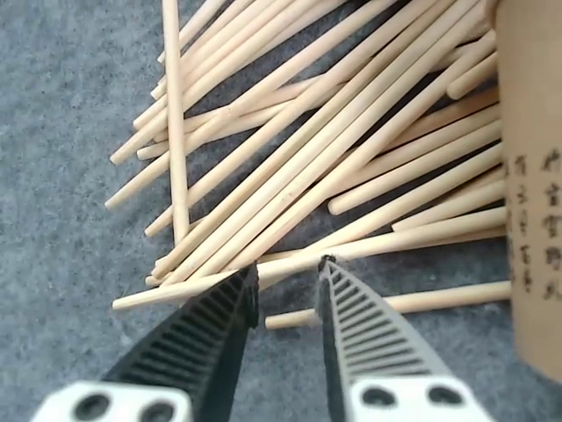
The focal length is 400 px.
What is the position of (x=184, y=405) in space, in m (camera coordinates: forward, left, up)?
(0.070, 0.016, -0.035)

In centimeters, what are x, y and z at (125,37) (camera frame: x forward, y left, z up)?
(16.5, 6.1, 6.9)

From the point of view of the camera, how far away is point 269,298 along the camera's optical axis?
142 millimetres

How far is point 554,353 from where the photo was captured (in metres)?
0.085

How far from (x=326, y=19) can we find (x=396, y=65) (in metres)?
0.037

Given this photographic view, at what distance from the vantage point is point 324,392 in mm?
135

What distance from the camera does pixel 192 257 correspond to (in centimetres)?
13.5

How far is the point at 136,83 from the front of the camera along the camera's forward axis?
16.2cm

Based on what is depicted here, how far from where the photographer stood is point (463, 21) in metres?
0.133

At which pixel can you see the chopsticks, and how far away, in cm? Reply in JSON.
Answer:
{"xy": [351, 149], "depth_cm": 13.6}

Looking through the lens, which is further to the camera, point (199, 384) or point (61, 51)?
point (61, 51)

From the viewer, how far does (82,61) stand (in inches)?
6.59

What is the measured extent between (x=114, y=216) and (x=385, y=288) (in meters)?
0.105

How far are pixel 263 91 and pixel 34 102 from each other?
101 mm

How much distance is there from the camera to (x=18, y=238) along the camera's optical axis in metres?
0.163

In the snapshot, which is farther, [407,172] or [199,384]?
[407,172]

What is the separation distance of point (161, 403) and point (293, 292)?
0.075m
